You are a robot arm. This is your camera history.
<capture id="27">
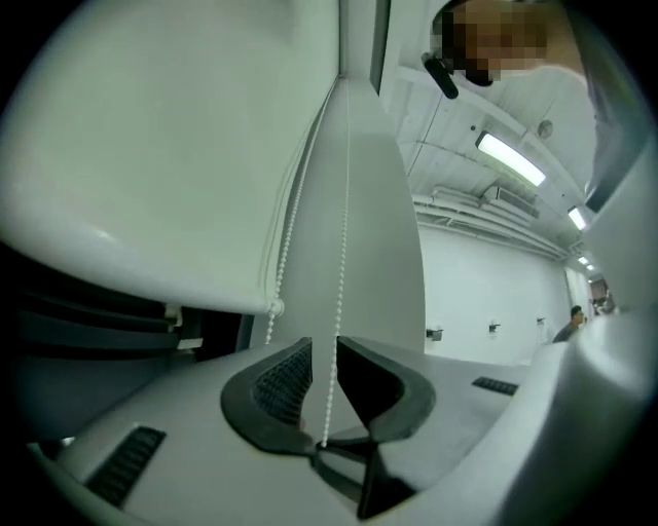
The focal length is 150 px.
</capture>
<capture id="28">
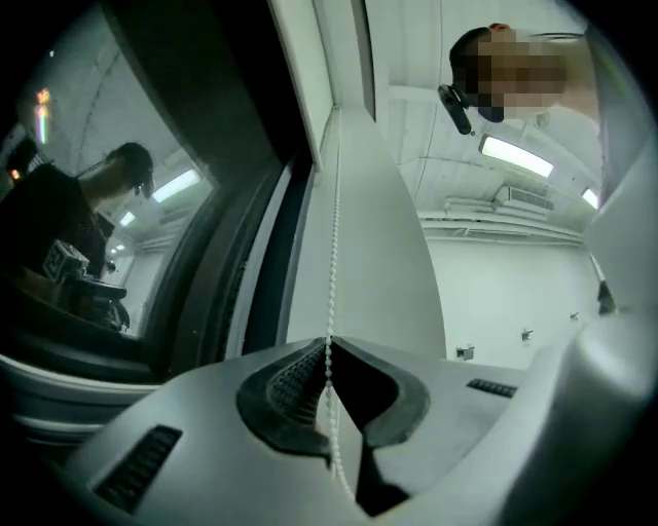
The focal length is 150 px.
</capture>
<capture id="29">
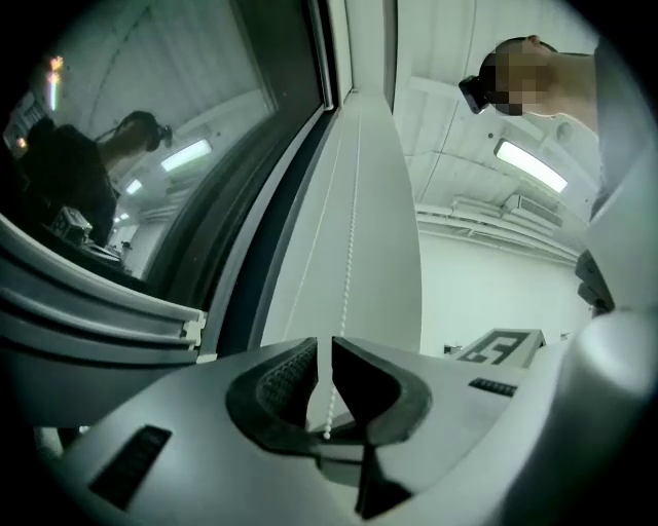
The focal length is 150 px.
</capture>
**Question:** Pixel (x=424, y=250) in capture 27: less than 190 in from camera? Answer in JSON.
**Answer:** {"estimate": true}

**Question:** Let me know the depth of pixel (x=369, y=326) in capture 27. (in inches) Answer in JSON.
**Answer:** {"estimate_in": 7.5}

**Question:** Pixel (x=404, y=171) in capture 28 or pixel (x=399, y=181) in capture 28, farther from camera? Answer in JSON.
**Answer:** {"estimate": "pixel (x=404, y=171) in capture 28"}

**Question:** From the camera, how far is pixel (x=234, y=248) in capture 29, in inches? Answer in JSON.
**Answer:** {"estimate_in": 7.8}

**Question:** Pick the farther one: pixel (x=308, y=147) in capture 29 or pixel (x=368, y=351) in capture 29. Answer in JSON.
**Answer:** {"estimate": "pixel (x=308, y=147) in capture 29"}

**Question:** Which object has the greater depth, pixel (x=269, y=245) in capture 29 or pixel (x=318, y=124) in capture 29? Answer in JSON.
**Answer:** {"estimate": "pixel (x=318, y=124) in capture 29"}

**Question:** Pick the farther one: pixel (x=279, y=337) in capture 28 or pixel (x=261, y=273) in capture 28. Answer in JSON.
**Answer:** {"estimate": "pixel (x=261, y=273) in capture 28"}

